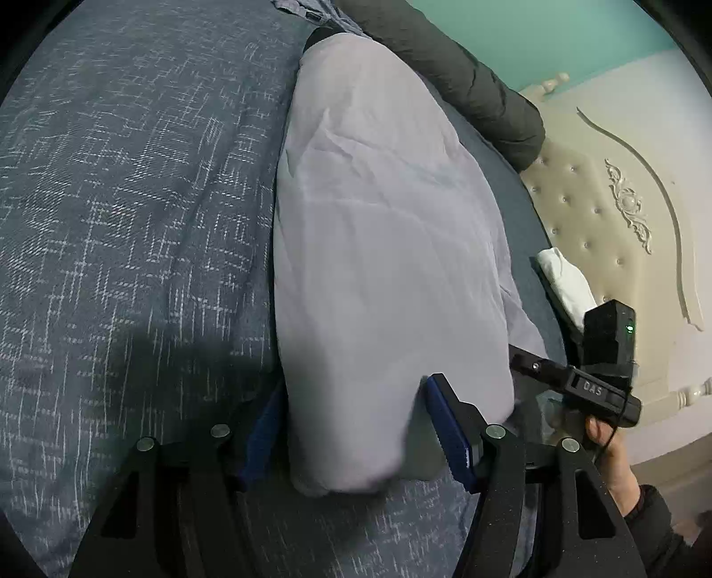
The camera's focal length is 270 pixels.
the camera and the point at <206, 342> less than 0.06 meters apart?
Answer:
No
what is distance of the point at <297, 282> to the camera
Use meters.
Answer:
About 0.104 meters
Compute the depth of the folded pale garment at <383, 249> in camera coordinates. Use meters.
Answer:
About 0.120 meters
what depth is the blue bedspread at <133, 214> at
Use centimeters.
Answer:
About 7.8 centimeters
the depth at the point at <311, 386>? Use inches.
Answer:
About 3.8 inches
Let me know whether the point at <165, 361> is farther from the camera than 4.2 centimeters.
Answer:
Yes
